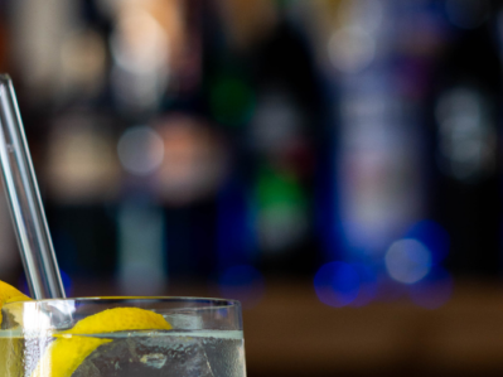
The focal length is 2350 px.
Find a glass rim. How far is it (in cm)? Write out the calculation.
Pixel: (134, 300)
Edge pixels: (4, 300), (240, 303)
Apparent span = √((240 - 4)² + (303 - 300)²) = 236 px
Real span ≈ 5.6 cm
Depth = focal length · real span / apparent span = 2350 · 5.6 / 236 = 55.8 cm
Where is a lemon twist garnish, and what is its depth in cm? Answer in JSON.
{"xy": [44, 371], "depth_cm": 55.8}
